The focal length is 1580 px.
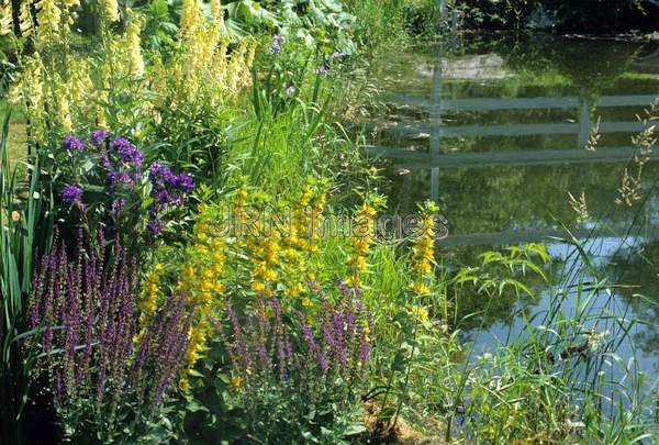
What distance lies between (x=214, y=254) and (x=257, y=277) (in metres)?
0.16

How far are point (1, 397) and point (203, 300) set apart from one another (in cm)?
67

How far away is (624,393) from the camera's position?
557cm

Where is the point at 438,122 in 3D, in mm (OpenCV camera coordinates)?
(957, -875, 13800)

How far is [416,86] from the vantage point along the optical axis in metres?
15.8

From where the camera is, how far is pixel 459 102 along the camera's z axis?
1505 centimetres

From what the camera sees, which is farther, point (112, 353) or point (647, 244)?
point (647, 244)

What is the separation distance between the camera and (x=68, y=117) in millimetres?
6122

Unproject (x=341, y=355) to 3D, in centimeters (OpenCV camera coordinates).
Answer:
(3, 38, 446)

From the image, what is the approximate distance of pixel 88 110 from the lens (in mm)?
6656

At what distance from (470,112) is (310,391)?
1047 centimetres

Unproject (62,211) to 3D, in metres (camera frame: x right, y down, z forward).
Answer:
(-0.97, -0.04, 5.72)

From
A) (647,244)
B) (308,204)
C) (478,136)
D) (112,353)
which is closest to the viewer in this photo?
(112,353)

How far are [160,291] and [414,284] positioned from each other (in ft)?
3.23

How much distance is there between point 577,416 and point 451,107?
9.17 meters

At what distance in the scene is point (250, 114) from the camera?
9585mm

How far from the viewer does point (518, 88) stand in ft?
53.9

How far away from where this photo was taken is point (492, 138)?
43.3 feet

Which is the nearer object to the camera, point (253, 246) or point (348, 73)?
point (253, 246)

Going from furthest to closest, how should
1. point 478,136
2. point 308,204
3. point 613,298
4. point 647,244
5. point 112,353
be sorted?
point 478,136 → point 647,244 → point 613,298 → point 308,204 → point 112,353

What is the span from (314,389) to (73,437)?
2.33 ft

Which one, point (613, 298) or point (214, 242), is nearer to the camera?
point (214, 242)

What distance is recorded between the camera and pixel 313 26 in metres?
16.0
